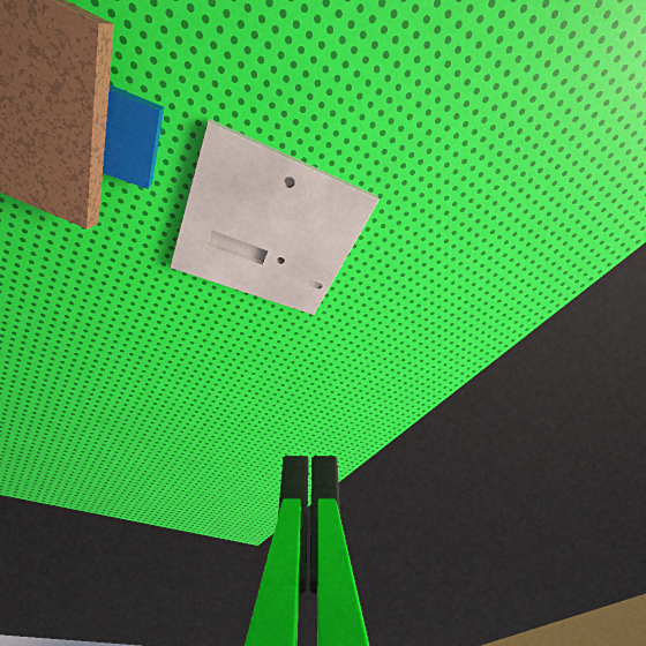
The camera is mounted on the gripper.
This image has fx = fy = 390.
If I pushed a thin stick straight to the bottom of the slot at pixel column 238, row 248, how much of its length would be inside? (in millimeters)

6

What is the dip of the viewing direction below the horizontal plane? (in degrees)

50

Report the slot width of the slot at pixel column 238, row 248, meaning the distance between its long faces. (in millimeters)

14

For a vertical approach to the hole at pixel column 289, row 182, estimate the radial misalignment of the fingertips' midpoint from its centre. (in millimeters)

17

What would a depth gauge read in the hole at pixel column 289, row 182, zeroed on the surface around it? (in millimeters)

5

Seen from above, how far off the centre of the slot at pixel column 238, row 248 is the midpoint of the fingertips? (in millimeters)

66

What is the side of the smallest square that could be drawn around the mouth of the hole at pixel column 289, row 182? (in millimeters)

8

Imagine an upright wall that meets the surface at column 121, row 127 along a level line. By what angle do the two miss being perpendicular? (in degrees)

0

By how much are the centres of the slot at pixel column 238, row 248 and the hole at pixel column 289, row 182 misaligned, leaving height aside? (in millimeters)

69

